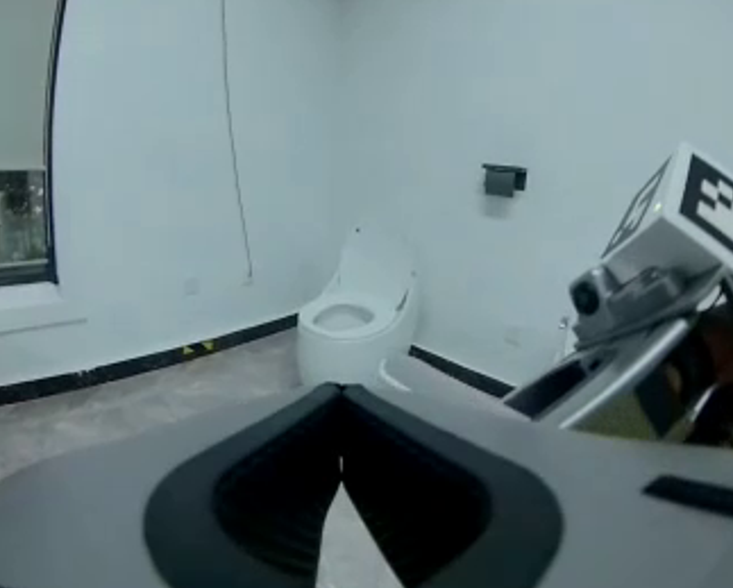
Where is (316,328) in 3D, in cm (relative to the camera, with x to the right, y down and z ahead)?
(-19.1, 13.5, 133.4)

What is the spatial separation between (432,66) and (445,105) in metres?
0.221

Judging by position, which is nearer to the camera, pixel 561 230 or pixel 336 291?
pixel 561 230

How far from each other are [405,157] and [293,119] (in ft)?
2.112

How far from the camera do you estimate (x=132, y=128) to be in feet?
3.547

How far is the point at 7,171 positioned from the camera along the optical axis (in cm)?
85.2

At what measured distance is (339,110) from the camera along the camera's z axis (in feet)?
6.088

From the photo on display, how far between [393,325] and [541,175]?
2.907 feet

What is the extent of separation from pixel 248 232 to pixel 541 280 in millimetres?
1415

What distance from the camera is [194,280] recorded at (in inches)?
59.93

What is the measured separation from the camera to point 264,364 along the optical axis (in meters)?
1.702

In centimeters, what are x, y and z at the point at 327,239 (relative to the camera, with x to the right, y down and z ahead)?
(-24.2, -34.1, 213.8)

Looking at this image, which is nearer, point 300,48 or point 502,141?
point 502,141

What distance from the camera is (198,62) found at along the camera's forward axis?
3.849ft

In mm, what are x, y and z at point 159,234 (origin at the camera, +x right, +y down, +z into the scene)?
(-902, -233, 1326)

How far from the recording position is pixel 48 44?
76.4cm

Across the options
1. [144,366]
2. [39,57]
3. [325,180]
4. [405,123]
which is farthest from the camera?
[325,180]

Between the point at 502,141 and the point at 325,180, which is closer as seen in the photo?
the point at 502,141

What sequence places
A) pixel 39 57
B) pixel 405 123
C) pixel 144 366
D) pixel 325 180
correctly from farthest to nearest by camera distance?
pixel 325 180 → pixel 405 123 → pixel 144 366 → pixel 39 57

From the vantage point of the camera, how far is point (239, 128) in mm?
1442

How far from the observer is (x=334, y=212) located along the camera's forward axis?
6.784 ft

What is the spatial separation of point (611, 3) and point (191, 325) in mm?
2368

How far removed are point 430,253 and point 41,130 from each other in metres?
1.847
